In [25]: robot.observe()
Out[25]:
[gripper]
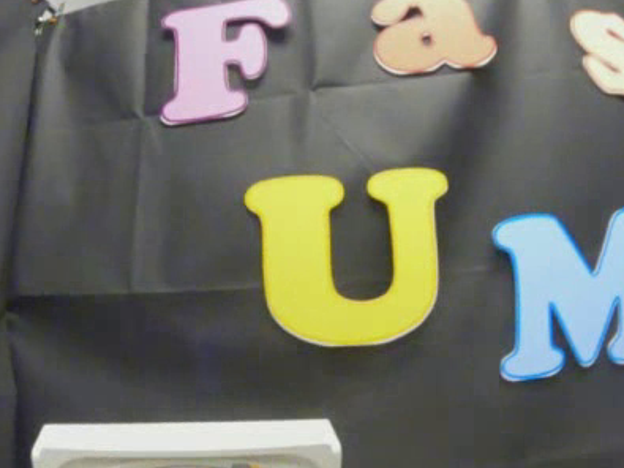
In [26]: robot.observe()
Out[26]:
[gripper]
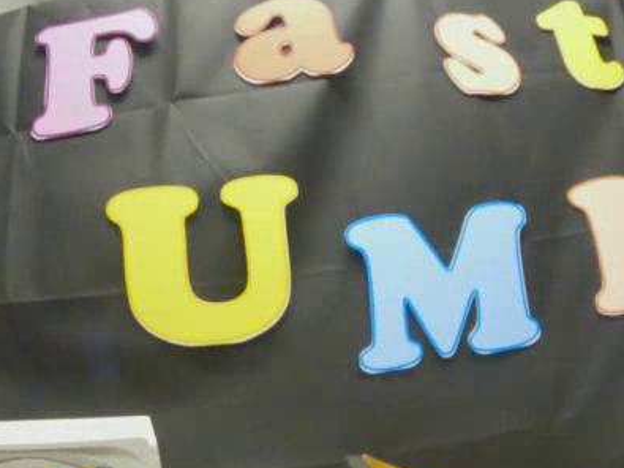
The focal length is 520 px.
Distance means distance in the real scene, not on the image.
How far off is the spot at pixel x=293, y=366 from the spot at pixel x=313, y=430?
Roughly 14.7 centimetres
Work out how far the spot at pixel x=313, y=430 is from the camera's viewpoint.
Roughly 87.0 centimetres
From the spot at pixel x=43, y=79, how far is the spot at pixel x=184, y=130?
Roughly 39.0 centimetres
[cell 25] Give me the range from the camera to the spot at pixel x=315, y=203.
Roughly 92.2 centimetres
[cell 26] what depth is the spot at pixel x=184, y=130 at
Roughly 98.8 centimetres
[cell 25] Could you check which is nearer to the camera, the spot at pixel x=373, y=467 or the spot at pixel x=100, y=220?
The spot at pixel x=373, y=467
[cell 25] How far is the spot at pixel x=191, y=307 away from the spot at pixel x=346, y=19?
Roughly 77.5 centimetres
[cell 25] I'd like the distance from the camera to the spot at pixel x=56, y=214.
Roughly 97.4 centimetres
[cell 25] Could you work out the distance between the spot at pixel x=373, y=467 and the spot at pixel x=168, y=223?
Roughly 64.9 centimetres
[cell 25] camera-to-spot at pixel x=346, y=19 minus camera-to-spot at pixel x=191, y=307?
Roughly 13.6 centimetres
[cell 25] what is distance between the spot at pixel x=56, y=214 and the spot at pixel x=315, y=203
Roughly 55.1 centimetres
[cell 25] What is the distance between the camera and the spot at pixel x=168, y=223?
Roughly 94.8 centimetres
